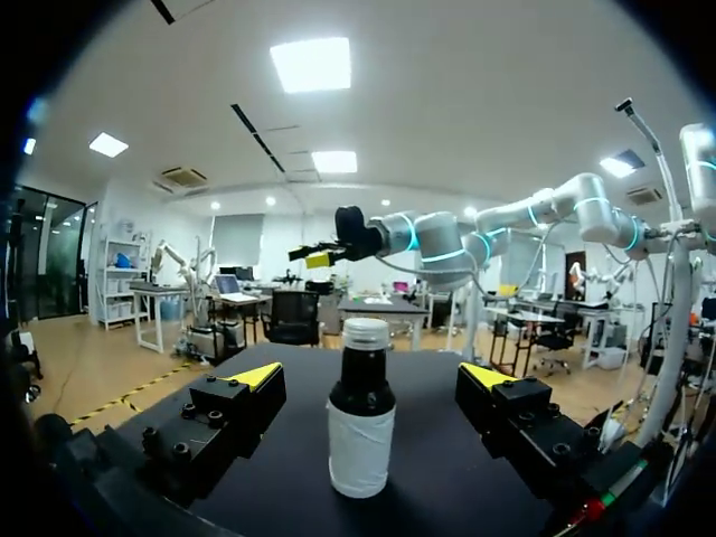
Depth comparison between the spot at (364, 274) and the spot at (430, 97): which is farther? The spot at (364, 274).
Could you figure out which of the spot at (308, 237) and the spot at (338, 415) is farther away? The spot at (308, 237).
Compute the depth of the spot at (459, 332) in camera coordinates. 3.63 m.
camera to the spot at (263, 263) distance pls 3.62 m.
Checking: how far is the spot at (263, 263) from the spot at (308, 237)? 0.86 m.
